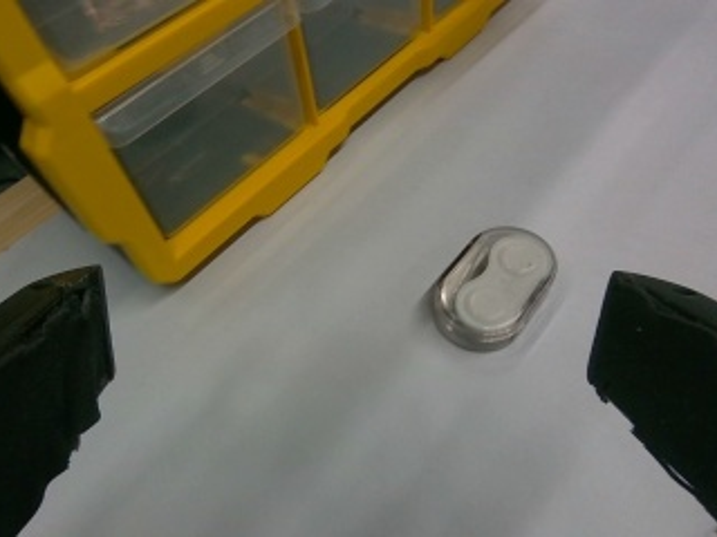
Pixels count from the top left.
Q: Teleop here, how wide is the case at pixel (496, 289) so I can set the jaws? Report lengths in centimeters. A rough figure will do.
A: 4 centimeters.
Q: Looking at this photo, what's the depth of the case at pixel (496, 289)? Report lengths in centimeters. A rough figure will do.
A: 21 centimeters.
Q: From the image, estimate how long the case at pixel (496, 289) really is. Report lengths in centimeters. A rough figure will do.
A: 6 centimeters.
